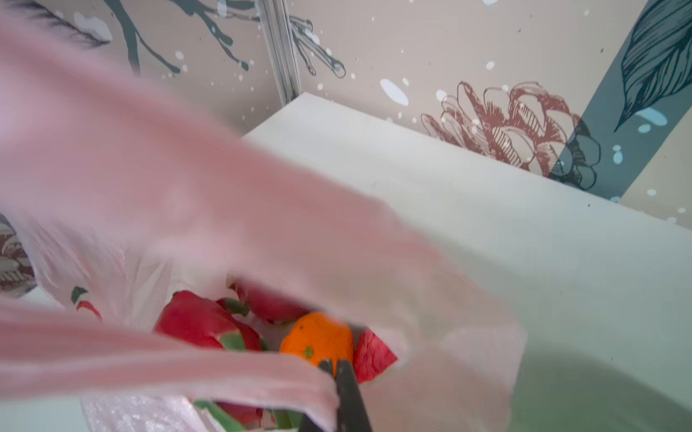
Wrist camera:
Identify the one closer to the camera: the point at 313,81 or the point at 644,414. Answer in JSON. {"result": "point at 644,414"}
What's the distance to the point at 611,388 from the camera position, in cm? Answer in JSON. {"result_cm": 27.6}
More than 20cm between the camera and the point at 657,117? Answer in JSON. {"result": true}
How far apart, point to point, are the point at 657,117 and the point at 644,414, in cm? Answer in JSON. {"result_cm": 30.0}
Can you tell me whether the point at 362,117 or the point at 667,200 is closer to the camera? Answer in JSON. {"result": "point at 667,200"}
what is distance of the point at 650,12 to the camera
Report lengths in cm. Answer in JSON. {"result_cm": 29.9}
